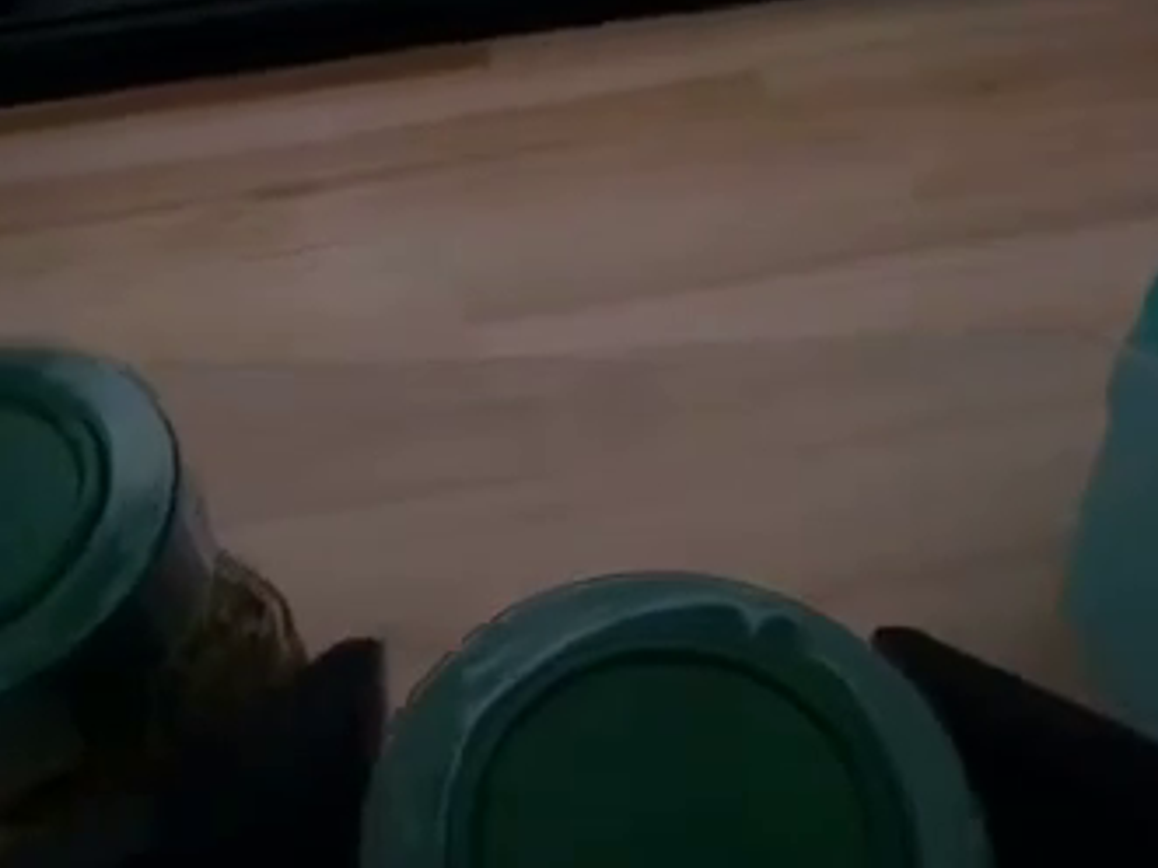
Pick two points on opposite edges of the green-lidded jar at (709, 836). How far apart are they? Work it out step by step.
Real size ≈ 4.4 cm
Opposite edges: (362, 836), (988, 836)
Apparent size = 988 - 362 = 626 px
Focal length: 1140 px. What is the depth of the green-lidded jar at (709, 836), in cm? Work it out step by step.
Distance from the camera = focal length × real size / apparent size = 1140 × 4.4 / 626 = 8.0 cm
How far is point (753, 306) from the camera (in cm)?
28.5
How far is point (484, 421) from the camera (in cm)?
26.3
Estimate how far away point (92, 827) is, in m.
0.07
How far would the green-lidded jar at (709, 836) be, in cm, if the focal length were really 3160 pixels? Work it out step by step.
Distance from the camera = focal length × real size / apparent size = 3160 × 4.4 / 626 = 22.2 cm
